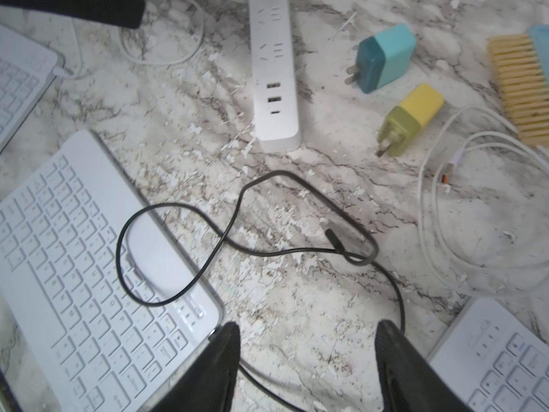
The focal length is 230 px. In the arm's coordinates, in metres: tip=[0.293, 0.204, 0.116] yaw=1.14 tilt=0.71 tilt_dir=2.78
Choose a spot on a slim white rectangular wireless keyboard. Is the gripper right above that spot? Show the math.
Slim white rectangular wireless keyboard: pixel (497, 366)
Where the gripper would land: (309, 299)
Offset right in the image: about 0.145 m
Offset up in the image: about -0.042 m
Image right, in the arm's axes = (cos(yaw), sin(yaw)) = (cos(1.14), sin(1.14)) = (0.418, 0.909)
Image up, in the arm's axes = (-sin(yaw), cos(yaw)) = (-0.909, 0.418)
Move = offset right * image right + offset up * image up = 0.145 * (0.418, 0.909) + (-0.042) * (-0.909, 0.418) = (0.099, 0.114) m
New position = tip + move = (0.293, 0.204) + (0.099, 0.114) = (0.392, 0.318) m
Distance to move = sqrt(0.099^2 + 0.114^2) = 0.151 m
Lined up (within 0.02 m)? 0.151 >= 0.02, so no
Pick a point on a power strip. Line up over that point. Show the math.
Power strip: pixel (273, 70)
Where the gripper would land: (309, 299)
Offset right in the image: about -0.035 m
Offset up in the image: about 0.195 m
Image right, in the arm's axes = (cos(yaw), sin(yaw)) = (cos(1.14), sin(1.14)) = (0.418, 0.909)
Image up, in the arm's axes = (-sin(yaw), cos(yaw)) = (-0.909, 0.418)
Move = offset right * image right + offset up * image up = -0.035 * (0.418, 0.909) + 0.195 * (-0.909, 0.418) = (-0.192, 0.050) m
New position = tip + move = (0.293, 0.204) + (-0.192, 0.050) = (0.101, 0.254) m
Distance to move = sqrt((-0.192)^2 + 0.050^2) = 0.198 m
Lined up already (within 0.02 m)? 0.198 >= 0.02, so no
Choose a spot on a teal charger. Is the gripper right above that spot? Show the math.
Teal charger: pixel (385, 52)
Where the gripper would land: (309, 299)
Offset right in the image: about 0.065 m
Offset up in the image: about 0.191 m
Image right, in the arm's axes = (cos(yaw), sin(yaw)) = (cos(1.14), sin(1.14)) = (0.418, 0.909)
Image up, in the arm's axes = (-sin(yaw), cos(yaw)) = (-0.909, 0.418)
Move = offset right * image right + offset up * image up = 0.065 * (0.418, 0.909) + 0.191 * (-0.909, 0.418) = (-0.146, 0.139) m
New position = tip + move = (0.293, 0.204) + (-0.146, 0.139) = (0.147, 0.343) m
Distance to move = sqrt((-0.146)^2 + 0.139^2) = 0.202 m
Lined up (within 0.02 m)? 0.202 >= 0.02, so no
